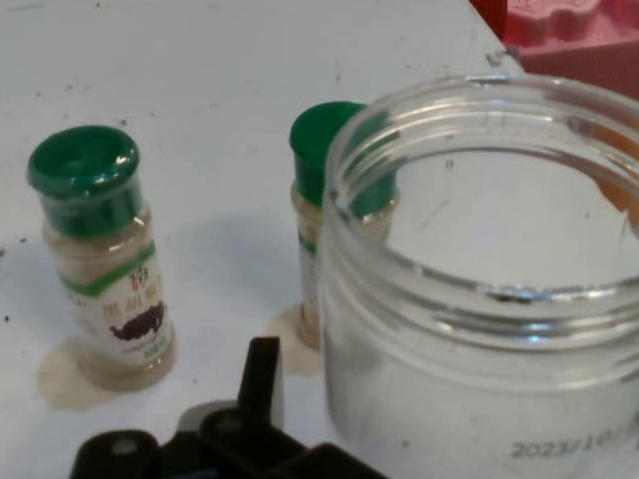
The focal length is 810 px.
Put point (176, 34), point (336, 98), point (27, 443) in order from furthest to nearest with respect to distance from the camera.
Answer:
point (176, 34)
point (336, 98)
point (27, 443)

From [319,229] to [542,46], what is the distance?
30.11 inches

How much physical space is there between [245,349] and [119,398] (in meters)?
0.053

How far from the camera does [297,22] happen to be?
539mm

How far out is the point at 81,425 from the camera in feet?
1.022

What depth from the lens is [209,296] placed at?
0.358 metres

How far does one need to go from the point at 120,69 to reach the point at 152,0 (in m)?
0.090

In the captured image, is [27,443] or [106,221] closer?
[106,221]

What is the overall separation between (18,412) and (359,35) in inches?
12.58

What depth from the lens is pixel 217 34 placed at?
53.0 centimetres

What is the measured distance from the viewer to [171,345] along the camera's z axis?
1.075 feet

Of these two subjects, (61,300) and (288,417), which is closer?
(288,417)

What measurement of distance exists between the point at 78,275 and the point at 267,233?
12.4cm

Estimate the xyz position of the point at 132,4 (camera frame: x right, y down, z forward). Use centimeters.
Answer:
(-13.0, -16.4, 56.4)

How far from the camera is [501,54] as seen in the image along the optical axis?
19.58 inches

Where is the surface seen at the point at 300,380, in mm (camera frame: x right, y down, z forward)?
(-7, 56, 324)

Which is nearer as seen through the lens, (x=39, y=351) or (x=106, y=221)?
(x=106, y=221)

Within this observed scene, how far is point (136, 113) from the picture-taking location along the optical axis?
466mm

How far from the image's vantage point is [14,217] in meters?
0.401

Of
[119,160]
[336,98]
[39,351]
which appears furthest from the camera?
[336,98]

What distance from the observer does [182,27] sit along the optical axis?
53.8 centimetres

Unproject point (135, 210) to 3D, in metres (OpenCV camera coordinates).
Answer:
(-0.063, -0.010, 0.277)
